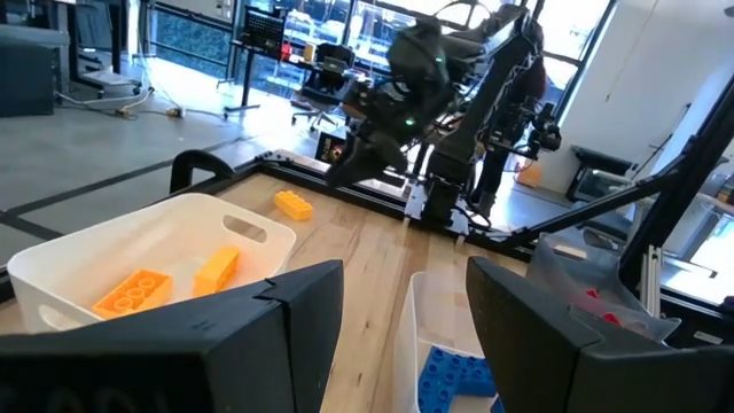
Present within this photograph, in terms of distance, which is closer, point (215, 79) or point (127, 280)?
point (127, 280)

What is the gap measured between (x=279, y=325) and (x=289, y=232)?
0.346 meters

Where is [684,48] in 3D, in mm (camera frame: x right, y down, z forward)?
(3421, -1761, 4013)

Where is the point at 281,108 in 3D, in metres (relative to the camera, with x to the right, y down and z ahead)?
(-1.084, -1.235, 4.506)

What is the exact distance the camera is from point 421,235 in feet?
2.253

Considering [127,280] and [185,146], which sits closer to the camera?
[127,280]

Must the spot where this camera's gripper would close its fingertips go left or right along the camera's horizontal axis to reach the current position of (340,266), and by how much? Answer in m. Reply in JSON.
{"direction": "left", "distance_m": 0.019}

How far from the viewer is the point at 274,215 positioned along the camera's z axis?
1.972 ft

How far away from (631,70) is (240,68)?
4.552 m

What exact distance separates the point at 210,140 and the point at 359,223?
307.7cm

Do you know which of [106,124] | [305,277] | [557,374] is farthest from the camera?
[106,124]

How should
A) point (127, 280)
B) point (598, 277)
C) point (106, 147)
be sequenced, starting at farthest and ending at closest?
point (106, 147), point (598, 277), point (127, 280)

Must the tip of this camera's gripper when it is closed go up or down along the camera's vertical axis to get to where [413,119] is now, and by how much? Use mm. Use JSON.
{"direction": "up", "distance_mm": 131}

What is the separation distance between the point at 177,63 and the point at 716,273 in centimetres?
630.8

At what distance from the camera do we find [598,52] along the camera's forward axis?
4175 mm

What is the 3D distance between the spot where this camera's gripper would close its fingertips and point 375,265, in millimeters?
443

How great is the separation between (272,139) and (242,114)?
31.55 inches

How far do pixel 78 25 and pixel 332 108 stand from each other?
239.4 cm

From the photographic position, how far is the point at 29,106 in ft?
8.929

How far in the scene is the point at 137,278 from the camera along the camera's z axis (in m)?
0.348

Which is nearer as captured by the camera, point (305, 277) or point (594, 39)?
point (305, 277)

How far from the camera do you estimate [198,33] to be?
14.462ft

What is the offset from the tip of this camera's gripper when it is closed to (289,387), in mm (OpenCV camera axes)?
(-24, 10, -48)

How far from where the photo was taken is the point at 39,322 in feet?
0.832

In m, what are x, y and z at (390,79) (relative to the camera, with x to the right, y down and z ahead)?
(0.024, -0.159, 0.454)

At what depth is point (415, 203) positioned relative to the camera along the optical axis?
2.489ft

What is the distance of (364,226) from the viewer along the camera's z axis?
0.657m
